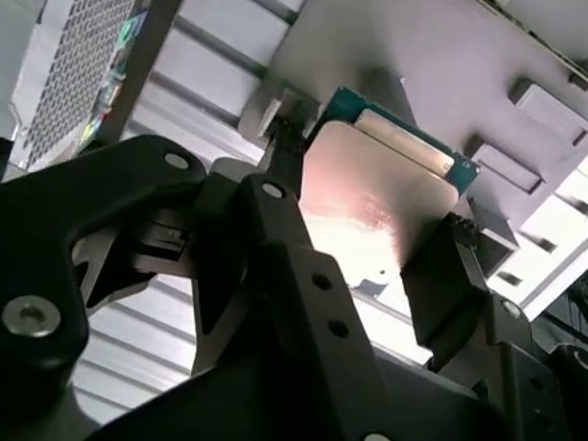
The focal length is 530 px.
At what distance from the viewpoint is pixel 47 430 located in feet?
0.206

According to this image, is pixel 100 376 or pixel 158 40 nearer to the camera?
pixel 158 40

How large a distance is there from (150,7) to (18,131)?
0.464 ft

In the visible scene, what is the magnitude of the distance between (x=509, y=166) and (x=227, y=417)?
13.11 inches

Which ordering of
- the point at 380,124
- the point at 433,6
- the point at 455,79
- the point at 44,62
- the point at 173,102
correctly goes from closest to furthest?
the point at 380,124 < the point at 44,62 < the point at 433,6 < the point at 455,79 < the point at 173,102

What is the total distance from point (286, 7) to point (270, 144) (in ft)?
0.725

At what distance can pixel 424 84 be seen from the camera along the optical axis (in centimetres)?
34.2

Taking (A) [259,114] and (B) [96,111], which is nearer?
(B) [96,111]

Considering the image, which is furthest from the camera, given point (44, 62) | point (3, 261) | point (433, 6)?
point (433, 6)

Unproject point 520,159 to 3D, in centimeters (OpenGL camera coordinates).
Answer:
(15.8, 4.2, -36.2)

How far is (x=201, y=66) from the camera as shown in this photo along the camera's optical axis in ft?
1.158

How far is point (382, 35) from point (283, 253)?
0.903 ft

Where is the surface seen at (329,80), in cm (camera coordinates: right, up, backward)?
(2.3, 9.0, -34.6)

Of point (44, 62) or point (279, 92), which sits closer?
point (44, 62)

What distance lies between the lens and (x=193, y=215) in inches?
4.09

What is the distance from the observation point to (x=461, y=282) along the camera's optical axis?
12.8cm

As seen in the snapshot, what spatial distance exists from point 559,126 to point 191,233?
31.0 centimetres

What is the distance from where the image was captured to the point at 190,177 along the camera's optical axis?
0.347 ft

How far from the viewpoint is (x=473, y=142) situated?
0.359 m

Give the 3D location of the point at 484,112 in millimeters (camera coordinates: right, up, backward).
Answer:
(127, 72, -348)

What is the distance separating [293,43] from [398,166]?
22.3 centimetres

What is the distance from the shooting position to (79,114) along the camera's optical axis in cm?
29.3

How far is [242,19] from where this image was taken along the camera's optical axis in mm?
336
